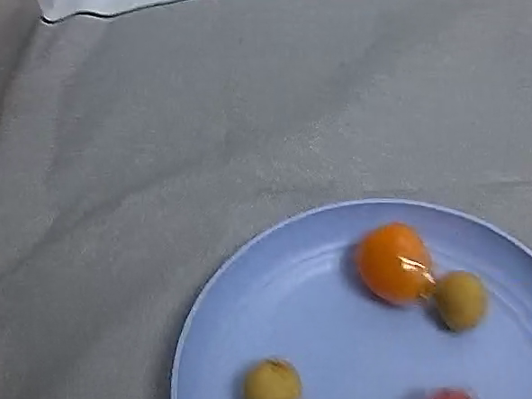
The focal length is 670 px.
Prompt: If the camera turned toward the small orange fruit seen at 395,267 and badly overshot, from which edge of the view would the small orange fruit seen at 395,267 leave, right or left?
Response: Left

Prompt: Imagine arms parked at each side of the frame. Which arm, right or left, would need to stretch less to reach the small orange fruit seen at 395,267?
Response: Right

